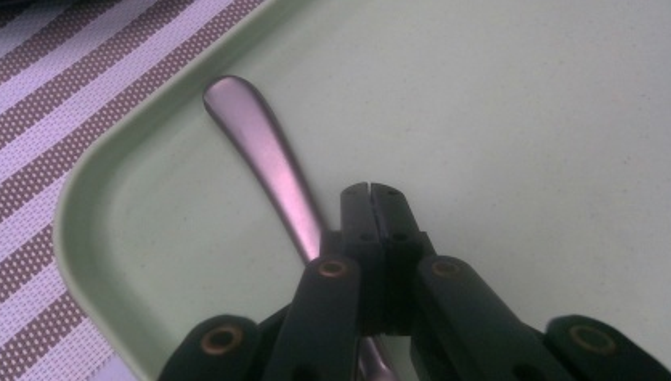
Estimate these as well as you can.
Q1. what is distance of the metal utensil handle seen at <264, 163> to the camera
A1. 0.117m

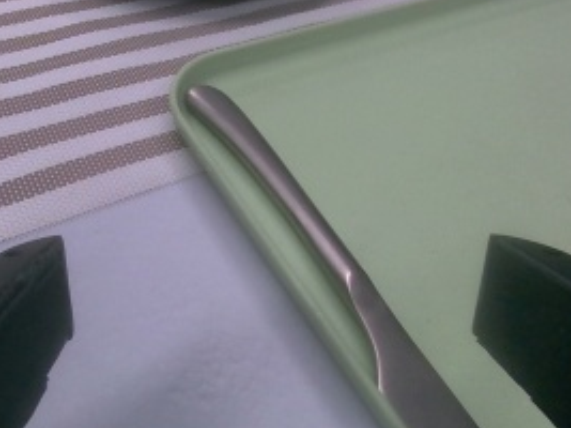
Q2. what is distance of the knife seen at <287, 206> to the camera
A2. 0.173m

